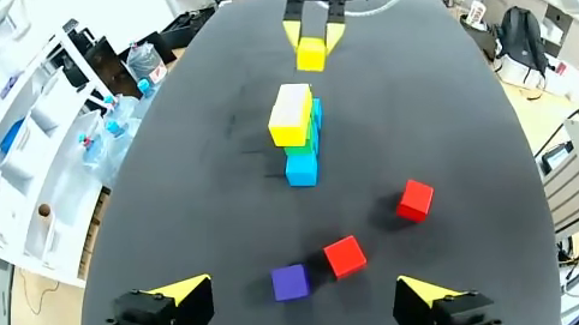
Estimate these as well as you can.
Can I get the width of the red cube at (345,254)? -> approx. 3.1 cm
How wide do my fingers need to spread to hold the blue cube at (299,164)? -> approx. 3.4 cm
Is it the purple cube at (288,281) or the blue cube at (299,164) that's closer to the camera? -> the purple cube
Estimate the real-world distance between the blue cube at (299,164) and the purple cube at (288,281). -> approx. 12.3 cm
Please compute the straight-line distance between the red cube at (345,254) and the yellow cube at (292,110). -> approx. 14.4 cm
